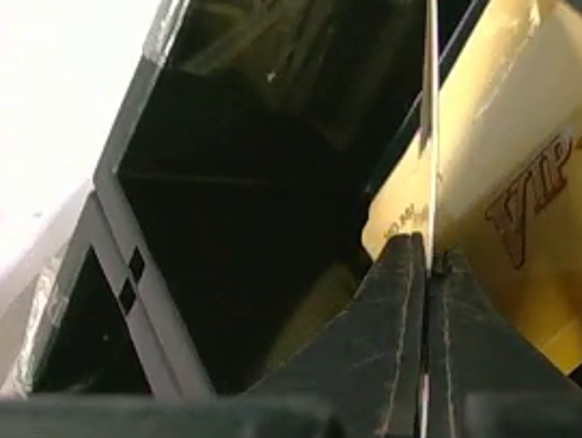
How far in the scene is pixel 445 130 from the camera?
19.5 centimetres

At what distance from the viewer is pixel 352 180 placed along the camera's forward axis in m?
0.25

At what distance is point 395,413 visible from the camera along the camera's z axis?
77 mm

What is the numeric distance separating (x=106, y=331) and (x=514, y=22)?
0.14 metres

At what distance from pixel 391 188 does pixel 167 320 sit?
0.07 meters

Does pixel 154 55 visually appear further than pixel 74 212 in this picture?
No

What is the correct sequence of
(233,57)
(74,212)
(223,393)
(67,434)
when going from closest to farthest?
1. (67,434)
2. (223,393)
3. (233,57)
4. (74,212)

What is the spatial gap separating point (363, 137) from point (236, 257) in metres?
0.06

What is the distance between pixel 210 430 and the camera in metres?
0.04

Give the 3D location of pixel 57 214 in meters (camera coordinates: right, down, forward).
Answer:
(-0.126, -0.004, 0.496)

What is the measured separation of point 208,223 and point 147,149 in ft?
0.07

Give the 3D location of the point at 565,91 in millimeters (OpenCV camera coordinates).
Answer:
(56, -26, 165)

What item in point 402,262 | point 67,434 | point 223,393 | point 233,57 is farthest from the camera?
point 233,57

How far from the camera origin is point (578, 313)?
16.2 cm

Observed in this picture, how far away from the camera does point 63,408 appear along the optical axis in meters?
0.04

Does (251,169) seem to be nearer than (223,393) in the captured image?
No

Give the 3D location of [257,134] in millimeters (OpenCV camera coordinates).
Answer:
(-8, -22, 221)

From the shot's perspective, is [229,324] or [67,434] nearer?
[67,434]

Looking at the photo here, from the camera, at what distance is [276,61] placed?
206 millimetres

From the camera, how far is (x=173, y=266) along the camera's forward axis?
0.19 m

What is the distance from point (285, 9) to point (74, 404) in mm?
168

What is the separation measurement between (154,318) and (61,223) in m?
0.31

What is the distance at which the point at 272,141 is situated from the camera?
22.5cm
